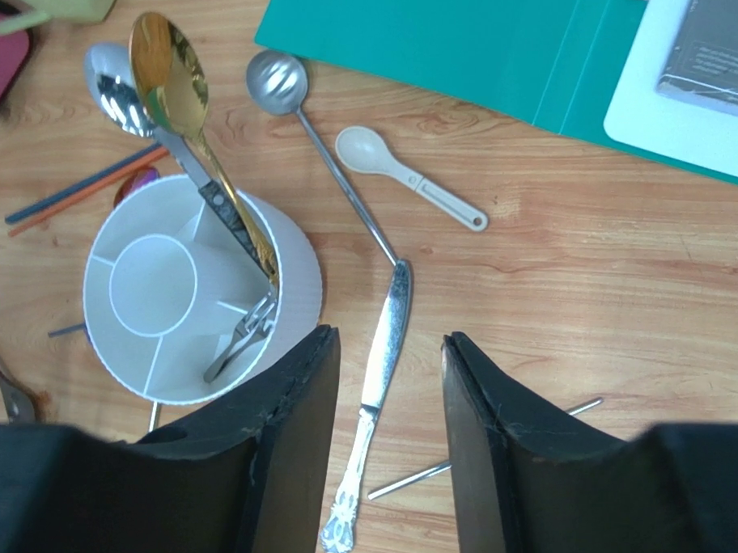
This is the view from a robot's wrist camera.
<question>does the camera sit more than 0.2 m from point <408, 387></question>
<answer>Yes</answer>
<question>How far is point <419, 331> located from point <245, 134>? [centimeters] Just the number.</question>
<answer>22.3</answer>
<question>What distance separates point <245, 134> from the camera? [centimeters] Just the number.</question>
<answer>44.8</answer>
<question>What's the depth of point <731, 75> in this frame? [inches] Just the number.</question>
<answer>13.0</answer>
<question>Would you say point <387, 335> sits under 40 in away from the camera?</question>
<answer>Yes</answer>
